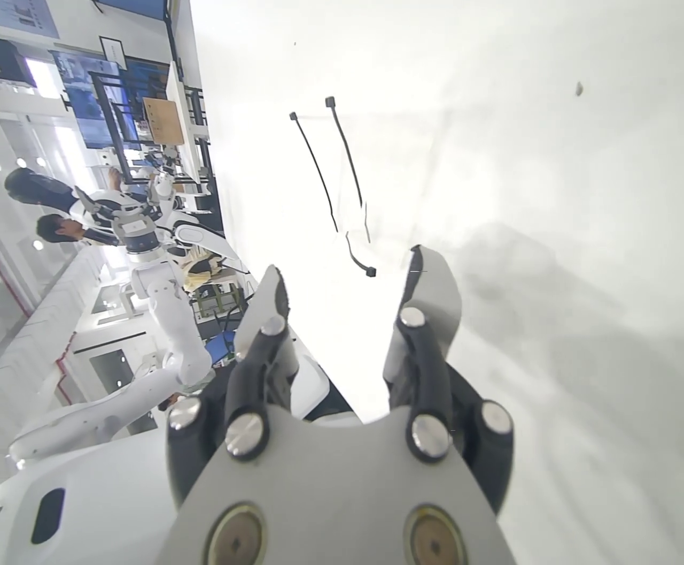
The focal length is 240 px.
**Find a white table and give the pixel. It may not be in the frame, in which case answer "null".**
(374, 81)

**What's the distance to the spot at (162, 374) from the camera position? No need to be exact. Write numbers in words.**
sixty-five centimetres

